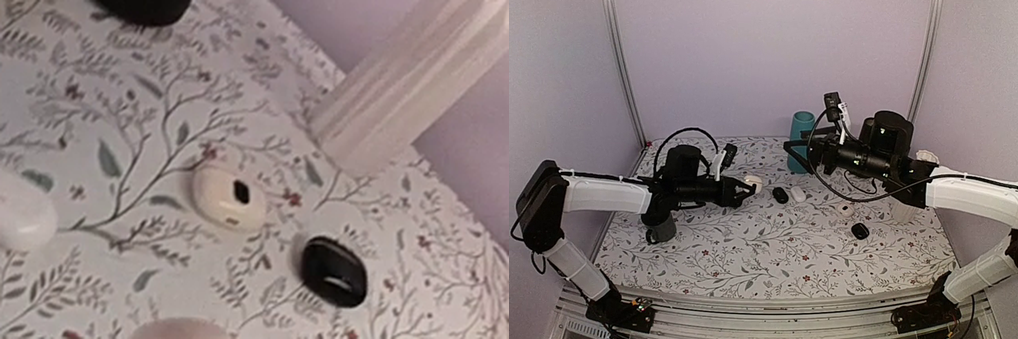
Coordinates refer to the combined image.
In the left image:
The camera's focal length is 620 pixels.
Operator: Can you estimate how wide the charging case at (227,195) actually is in cm?
Robot: 3.4 cm
Operator: real length of the charging case at (227,195) in cm?
Robot: 5.5 cm
